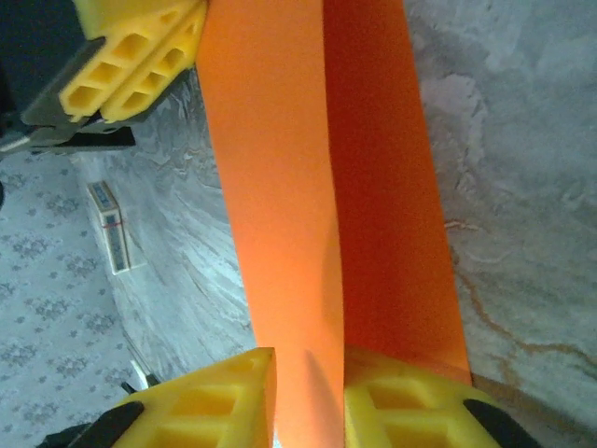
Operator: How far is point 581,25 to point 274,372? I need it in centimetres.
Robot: 8.7 cm
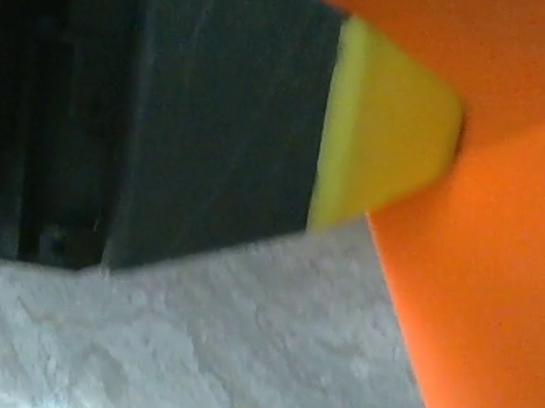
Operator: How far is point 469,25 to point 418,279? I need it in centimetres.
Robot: 5.3 cm
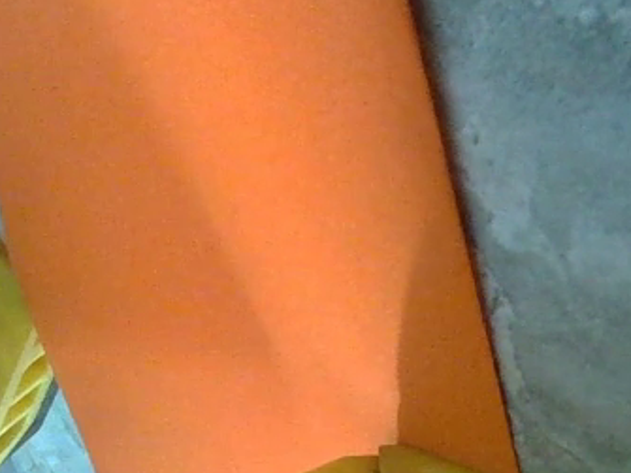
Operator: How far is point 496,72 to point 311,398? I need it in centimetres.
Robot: 5.5 cm
